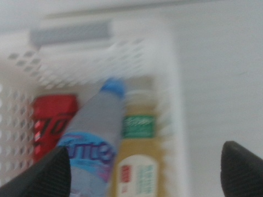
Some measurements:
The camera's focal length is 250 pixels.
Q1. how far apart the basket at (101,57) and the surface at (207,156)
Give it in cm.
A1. 19.4 centimetres

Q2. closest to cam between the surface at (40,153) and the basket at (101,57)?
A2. the basket at (101,57)

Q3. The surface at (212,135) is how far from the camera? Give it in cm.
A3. 33.7 centimetres

